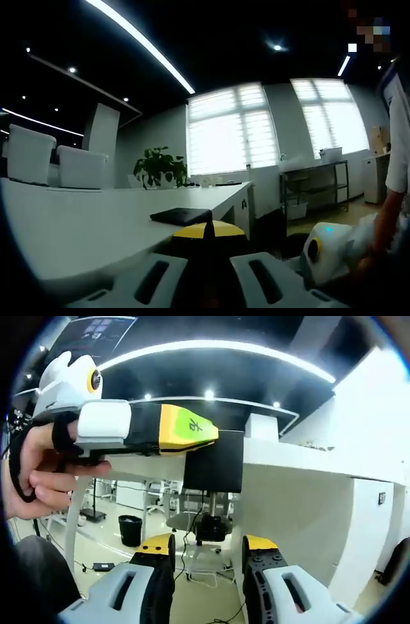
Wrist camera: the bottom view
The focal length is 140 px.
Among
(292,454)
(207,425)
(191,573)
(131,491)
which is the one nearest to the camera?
(207,425)

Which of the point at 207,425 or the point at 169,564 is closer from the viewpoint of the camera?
the point at 169,564

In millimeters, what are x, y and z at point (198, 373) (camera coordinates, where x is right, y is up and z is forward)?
(-243, 1925, 2195)

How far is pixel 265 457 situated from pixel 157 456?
0.326 feet

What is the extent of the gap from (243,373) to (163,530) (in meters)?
3.038

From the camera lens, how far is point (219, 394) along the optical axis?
2787 mm

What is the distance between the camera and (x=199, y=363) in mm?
1947

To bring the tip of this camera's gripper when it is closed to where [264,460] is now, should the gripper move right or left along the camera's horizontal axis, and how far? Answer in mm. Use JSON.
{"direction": "right", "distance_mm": 38}

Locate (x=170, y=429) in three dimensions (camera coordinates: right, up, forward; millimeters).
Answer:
(-24, 24, 75)

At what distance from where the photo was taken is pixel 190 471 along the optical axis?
114 mm

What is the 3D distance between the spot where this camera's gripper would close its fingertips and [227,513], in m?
1.185

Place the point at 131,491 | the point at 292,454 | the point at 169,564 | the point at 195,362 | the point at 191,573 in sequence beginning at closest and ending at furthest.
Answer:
the point at 169,564, the point at 292,454, the point at 191,573, the point at 195,362, the point at 131,491

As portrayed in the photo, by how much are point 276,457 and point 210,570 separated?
1.090m

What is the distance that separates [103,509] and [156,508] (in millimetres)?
1093

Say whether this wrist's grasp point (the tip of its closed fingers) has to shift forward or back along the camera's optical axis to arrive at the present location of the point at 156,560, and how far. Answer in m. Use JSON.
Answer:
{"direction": "back", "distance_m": 0.066}

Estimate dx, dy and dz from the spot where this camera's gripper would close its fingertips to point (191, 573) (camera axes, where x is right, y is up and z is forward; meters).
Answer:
(-0.161, -0.720, 0.664)

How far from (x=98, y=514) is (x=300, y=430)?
477.5cm

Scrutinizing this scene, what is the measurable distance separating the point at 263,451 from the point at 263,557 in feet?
0.292

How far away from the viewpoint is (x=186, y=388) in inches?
104.17

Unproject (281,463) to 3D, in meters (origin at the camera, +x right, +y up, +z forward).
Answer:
(0.066, 0.006, 0.117)

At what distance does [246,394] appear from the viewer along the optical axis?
269.5 cm

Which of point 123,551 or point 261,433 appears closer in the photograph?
point 123,551

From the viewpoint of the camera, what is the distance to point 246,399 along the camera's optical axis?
286.7cm

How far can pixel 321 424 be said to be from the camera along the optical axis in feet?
6.968

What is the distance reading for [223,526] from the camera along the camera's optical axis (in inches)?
5.11

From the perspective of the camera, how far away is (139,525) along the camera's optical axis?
1075 millimetres

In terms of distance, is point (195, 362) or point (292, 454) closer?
point (292, 454)
